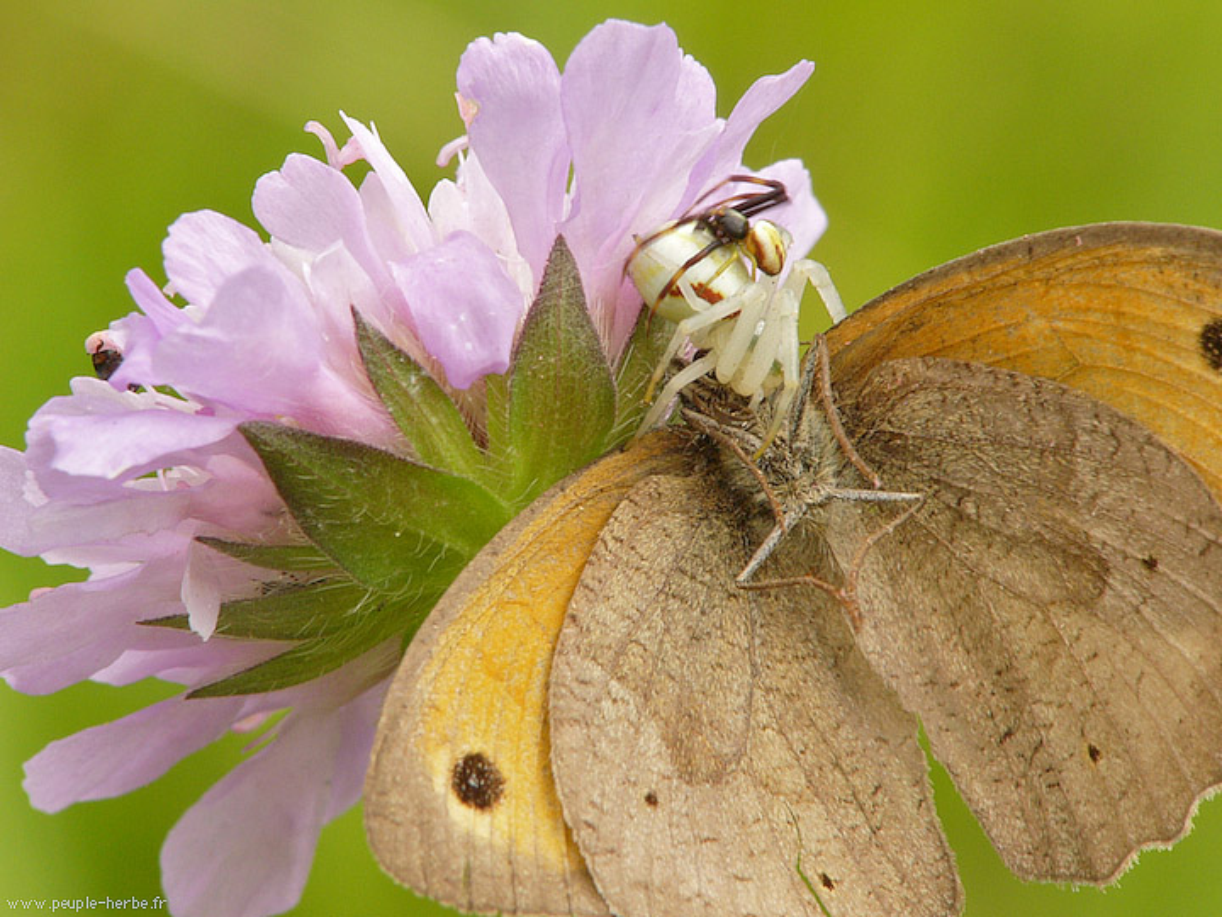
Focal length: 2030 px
Q1. Check: the white crab spider nearer than 0.04 metres to camera?
A1. No.

Q2. What's the distance to the pale pink petal at <628, 153> from the camera position?
A2. 0.08 metres.

Q3. I want to know how far the green sepal at <557, 382> is from the camera.
A3. 0.08 metres.

Q4. Camera distance of the spot at <596, 787>?
A4. 0.07 metres.

Q5. How far apart, point to point, are the green sepal at <557, 382> and the pale pink petal at <628, 153>?
A5. 0.01 metres.

